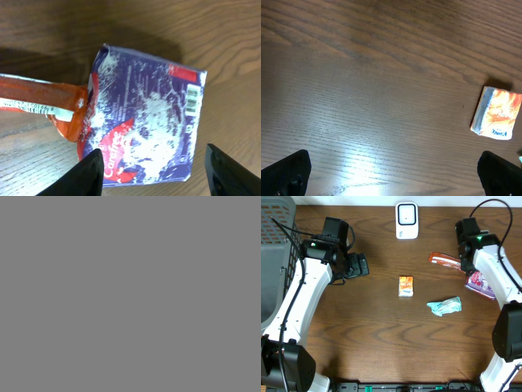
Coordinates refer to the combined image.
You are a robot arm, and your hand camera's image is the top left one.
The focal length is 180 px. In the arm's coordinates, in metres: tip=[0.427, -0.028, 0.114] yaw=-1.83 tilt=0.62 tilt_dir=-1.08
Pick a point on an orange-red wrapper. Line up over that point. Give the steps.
Orange-red wrapper: at (26, 98)
Spot straight below the gripper: (116, 137)
Offset right in the picture ≈ -0.065 m
Offset up in the picture ≈ 0.032 m
Picture right, in the arm's axes = (cos(yaw), sin(yaw)) = (cos(-1.83), sin(-1.83)) = (-0.256, -0.967)
Picture up, in the arm's axes = (-sin(yaw), cos(yaw)) = (0.967, -0.256)
Move = offset right * picture right + offset up * picture up = -0.065 * (-0.256, -0.967) + 0.032 * (0.967, -0.256) = (0.048, 0.055) m
New position = tip + move = (0.427, -0.028) + (0.048, 0.055) = (0.475, 0.027) m
Length of the move = sqrt(0.048^2 + 0.055^2) = 0.073 m
Already lined up (within 0.02 m)? 0.073 >= 0.02, so no
